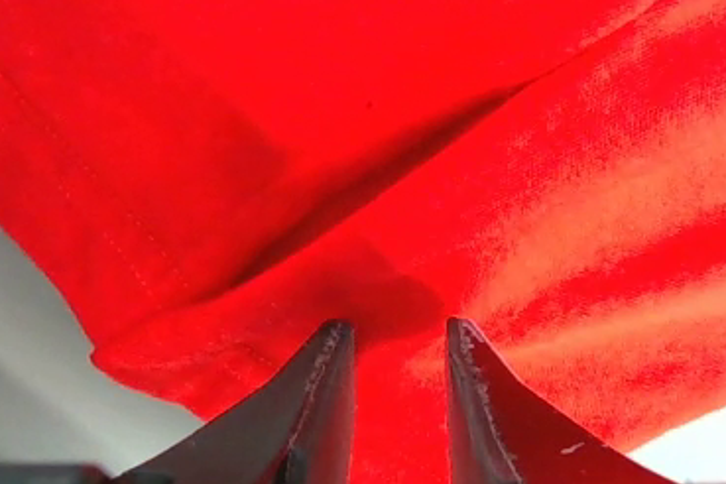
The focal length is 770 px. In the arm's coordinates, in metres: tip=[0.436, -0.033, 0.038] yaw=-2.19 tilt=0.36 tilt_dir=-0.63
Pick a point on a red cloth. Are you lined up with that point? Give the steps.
Red cloth: pixel (614, 67)
Spot straight below the gripper: (396, 308)
Error right in the picture ≈ 0.040 m
Error up in the picture ≈ 0.048 m
Picture right, in the arm's axes = (cos(yaw), sin(yaw)) = (cos(-2.19), sin(-2.19)) = (-0.580, -0.814)
Picture up, in the arm's axes = (-sin(yaw), cos(yaw)) = (0.814, -0.580)
Move = error right × picture right + error up × picture up = 0.040 × (-0.580, -0.814) + 0.048 × (0.814, -0.580) = (0.016, -0.060) m
Target = tip + move = (0.436, -0.033) + (0.016, -0.060) = (0.452, -0.093) m
Distance to move = √(0.016² + (-0.060)²) = 0.062 m
Lined up (within 0.02 m)? 0.062 ≥ 0.02, so no
